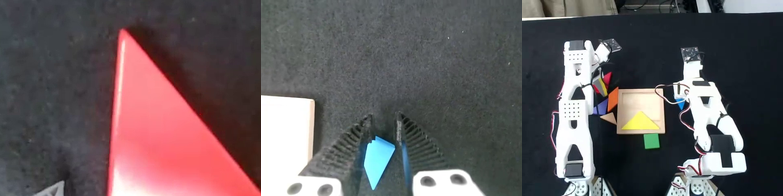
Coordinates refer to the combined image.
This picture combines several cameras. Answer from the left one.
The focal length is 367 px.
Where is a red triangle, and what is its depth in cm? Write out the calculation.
Position in the image: (161, 141)
Edge pixels: (108, 171), (252, 182)
Size in the image = sqrt((252 - 108)**2 + (182 - 171)**2) = 144 px
True size ~ 4.3 cm
Distance from the camera = focal length * true size / size in the image = 367 * 4.3 / 144 = 11.0 cm
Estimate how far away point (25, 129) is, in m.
0.10
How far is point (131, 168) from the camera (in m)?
0.11
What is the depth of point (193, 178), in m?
0.11
